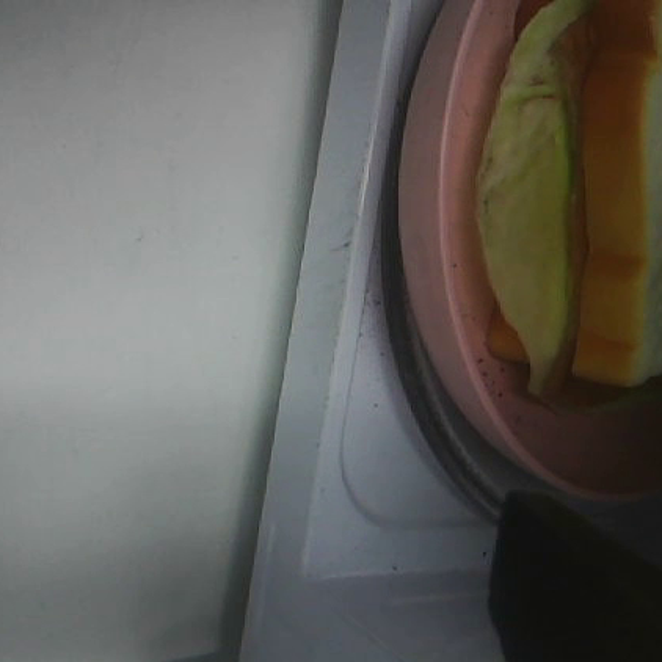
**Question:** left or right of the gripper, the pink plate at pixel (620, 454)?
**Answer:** Right.

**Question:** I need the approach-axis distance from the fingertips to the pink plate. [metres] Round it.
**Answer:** 0.14 m.

